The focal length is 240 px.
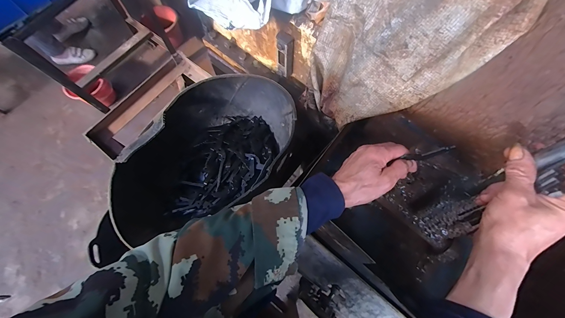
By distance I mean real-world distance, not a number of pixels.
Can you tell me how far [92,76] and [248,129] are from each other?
1.263 metres

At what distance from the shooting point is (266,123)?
676 mm

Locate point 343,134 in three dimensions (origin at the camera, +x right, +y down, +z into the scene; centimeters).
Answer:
(15.5, -6.2, 62.1)

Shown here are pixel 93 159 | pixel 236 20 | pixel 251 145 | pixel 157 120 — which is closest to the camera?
pixel 236 20

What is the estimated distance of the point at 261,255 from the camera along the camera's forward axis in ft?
0.954

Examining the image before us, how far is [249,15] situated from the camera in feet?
1.300

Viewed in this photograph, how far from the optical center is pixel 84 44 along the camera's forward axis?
1847 millimetres

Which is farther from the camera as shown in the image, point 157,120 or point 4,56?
point 4,56

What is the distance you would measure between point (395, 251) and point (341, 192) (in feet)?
1.017

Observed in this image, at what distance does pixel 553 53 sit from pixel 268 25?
1.484 feet

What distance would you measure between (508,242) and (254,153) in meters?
0.510

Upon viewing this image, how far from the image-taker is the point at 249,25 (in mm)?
411

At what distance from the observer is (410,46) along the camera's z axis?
0.315 m

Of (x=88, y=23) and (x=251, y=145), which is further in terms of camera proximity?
(x=88, y=23)

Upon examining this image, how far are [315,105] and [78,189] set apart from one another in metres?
1.603

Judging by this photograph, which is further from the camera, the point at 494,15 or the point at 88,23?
the point at 88,23

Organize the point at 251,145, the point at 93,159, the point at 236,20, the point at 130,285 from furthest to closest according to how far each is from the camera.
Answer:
the point at 93,159, the point at 251,145, the point at 236,20, the point at 130,285

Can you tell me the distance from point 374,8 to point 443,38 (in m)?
0.094

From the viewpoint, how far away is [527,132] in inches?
12.75

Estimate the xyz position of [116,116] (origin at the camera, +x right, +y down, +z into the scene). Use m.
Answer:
(-0.506, -0.129, 0.740)

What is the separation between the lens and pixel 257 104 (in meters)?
0.652

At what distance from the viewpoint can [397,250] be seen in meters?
0.534

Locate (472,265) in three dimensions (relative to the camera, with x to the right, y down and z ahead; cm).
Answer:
(21.1, 11.8, 26.9)
